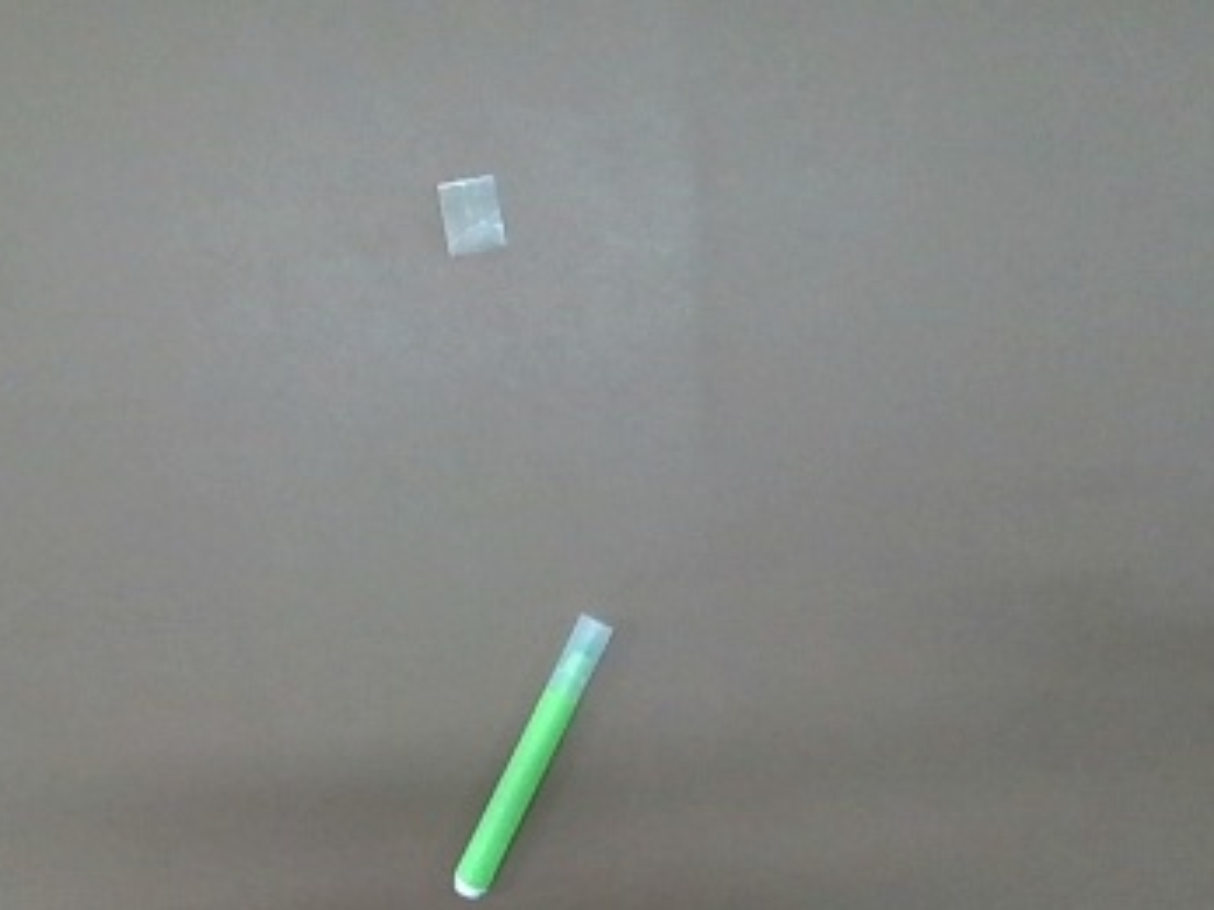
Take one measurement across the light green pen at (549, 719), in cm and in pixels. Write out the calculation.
True size ≈ 13.0 cm
Opposite edges: (466, 893), (596, 622)
Size in pixels = √((596 − 466)² + (893 − 622)²) = 301 px
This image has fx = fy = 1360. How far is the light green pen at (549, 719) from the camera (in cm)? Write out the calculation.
Depth = focal length × true size ÷ size in pixels = 1360 × 13.0 ÷ 301 = 58.7 cm
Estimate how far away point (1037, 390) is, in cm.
55.2
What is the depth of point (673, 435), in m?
0.56
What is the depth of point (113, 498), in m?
0.58
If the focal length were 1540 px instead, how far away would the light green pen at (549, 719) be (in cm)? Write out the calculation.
Depth = focal length × true size ÷ size in pixels = 1540 × 13.0 ÷ 301 = 66.5 cm
